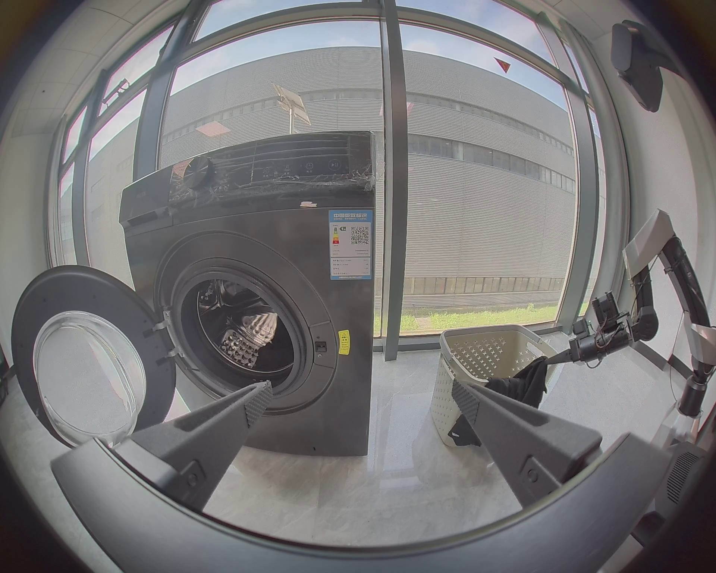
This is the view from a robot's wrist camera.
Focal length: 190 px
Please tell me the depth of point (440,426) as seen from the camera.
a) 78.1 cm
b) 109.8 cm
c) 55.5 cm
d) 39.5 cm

c

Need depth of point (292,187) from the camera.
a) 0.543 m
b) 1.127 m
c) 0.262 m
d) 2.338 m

c

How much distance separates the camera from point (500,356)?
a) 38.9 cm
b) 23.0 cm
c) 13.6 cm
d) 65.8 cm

d

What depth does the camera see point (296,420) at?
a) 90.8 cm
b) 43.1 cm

b

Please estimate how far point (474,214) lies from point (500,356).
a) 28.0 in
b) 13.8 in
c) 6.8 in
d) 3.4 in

a

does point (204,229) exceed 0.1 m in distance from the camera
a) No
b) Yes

b

